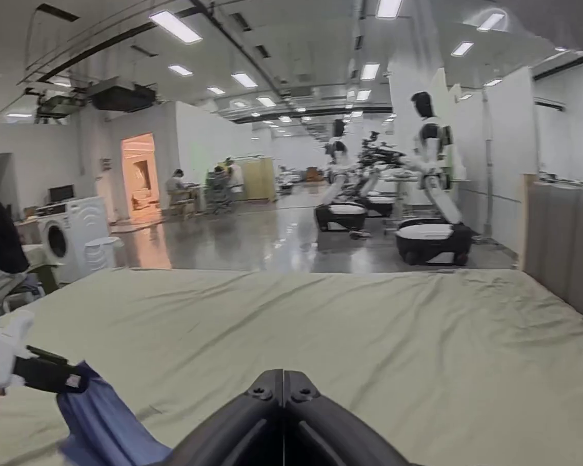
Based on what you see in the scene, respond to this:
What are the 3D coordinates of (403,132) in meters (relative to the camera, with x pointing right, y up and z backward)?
(2.383, 2.154, -5.708)

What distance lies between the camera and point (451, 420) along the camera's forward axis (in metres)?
0.352

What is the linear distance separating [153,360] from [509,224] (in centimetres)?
324.6

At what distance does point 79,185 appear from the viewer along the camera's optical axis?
6670 mm

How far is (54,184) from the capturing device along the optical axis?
590.7cm

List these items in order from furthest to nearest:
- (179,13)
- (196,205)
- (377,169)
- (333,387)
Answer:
(196,205) → (377,169) → (179,13) → (333,387)

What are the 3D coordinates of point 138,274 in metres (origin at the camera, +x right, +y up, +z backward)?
(-0.699, -0.182, -1.202)

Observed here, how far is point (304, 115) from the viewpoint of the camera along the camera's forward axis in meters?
7.902

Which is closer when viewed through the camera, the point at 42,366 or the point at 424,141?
the point at 42,366

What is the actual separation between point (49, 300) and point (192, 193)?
617.6 cm

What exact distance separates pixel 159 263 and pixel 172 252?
473 millimetres

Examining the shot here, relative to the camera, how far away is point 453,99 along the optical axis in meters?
3.636

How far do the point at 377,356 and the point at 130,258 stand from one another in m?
3.956

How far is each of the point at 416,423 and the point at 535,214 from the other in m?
0.909

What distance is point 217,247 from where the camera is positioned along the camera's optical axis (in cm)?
396.3

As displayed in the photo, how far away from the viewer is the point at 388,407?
40.8cm

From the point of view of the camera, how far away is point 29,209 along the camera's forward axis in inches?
204.16

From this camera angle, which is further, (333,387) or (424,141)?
(424,141)

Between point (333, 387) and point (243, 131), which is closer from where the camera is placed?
point (333, 387)

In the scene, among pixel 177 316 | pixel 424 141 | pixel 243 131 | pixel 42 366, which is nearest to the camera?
pixel 42 366

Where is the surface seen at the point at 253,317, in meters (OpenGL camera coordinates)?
(-0.105, -0.230, -0.769)

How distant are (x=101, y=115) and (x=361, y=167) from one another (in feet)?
24.649

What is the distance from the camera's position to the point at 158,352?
0.595 m
